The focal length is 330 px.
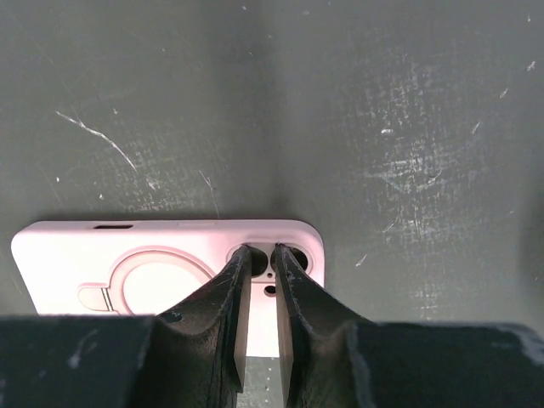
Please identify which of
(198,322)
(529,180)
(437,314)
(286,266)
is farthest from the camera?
(437,314)

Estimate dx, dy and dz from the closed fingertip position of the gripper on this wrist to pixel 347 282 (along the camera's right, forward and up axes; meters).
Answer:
(0.041, 0.014, -0.017)

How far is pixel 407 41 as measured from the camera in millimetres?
119

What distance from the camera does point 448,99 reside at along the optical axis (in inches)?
4.94

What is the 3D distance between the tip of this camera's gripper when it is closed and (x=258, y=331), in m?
0.049

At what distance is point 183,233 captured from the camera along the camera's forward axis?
151 millimetres

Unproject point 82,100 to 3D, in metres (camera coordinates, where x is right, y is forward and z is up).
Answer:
(-0.079, 0.138, 0.044)

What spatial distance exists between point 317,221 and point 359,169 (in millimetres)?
30

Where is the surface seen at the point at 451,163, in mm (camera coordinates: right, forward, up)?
(73, 135, 18)

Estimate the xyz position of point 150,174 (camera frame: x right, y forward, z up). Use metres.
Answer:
(-0.055, 0.149, 0.014)

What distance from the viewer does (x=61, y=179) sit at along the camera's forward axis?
0.154 meters

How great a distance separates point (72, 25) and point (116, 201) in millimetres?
74

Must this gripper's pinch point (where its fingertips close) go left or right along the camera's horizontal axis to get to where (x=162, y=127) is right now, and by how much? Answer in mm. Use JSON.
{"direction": "left", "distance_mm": 42}

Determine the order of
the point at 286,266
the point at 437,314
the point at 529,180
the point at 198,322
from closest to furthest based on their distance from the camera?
the point at 198,322 → the point at 286,266 → the point at 529,180 → the point at 437,314

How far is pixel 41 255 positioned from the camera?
15.9cm

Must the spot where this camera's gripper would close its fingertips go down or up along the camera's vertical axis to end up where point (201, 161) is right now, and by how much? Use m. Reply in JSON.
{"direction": "up", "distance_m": 0.040}

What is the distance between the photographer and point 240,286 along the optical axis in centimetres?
10.1

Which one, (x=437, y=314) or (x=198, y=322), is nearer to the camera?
(x=198, y=322)

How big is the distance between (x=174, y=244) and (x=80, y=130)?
0.064 m

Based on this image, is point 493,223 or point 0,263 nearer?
point 493,223

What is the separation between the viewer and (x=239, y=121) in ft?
0.445

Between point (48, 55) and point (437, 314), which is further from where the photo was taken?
point (437, 314)

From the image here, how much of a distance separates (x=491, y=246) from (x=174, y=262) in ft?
0.477

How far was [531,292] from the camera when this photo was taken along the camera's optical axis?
0.513 feet

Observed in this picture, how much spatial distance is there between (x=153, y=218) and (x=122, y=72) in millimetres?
65

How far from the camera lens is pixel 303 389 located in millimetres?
64
